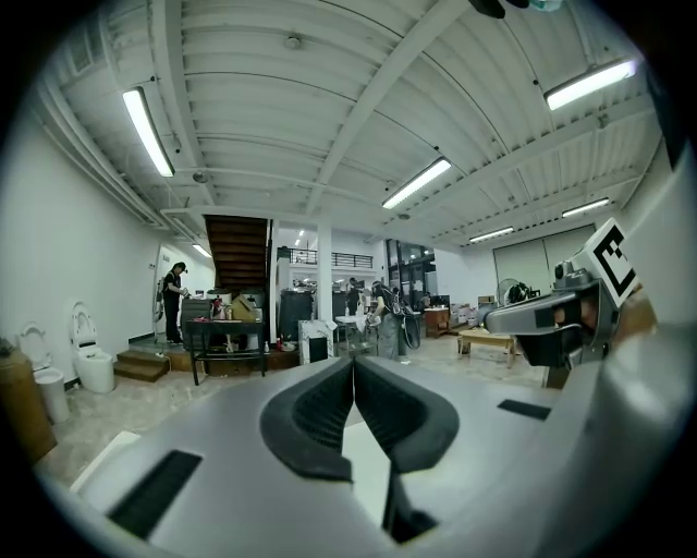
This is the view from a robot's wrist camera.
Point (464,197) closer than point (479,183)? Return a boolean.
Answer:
False
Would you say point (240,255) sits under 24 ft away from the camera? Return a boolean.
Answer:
True
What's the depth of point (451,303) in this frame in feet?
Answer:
17.8 ft, roughly.
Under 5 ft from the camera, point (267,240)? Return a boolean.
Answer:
False
